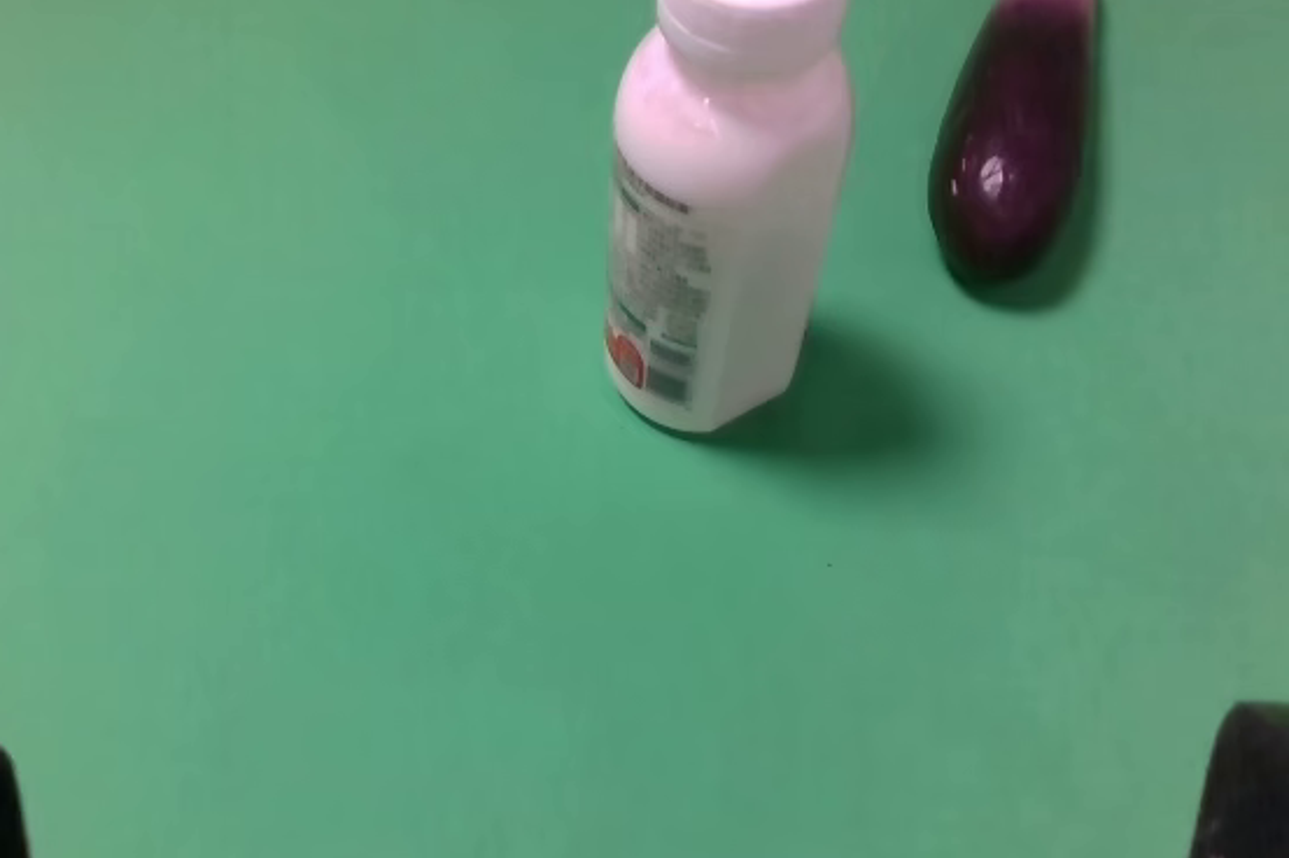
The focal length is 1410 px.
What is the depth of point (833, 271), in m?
0.446
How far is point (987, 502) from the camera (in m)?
0.402
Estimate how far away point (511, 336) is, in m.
0.433
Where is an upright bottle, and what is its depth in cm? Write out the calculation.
Pixel: (723, 194)
Endpoints: (616, 168), (839, 178)
Span in pixels = sqrt((839 - 616)^2 + (178 - 168)^2) = 223 px
Real span: about 5.3 cm
Depth = focal length * real span / span in pixels = 1410 * 5.3 / 223 = 33.5 cm
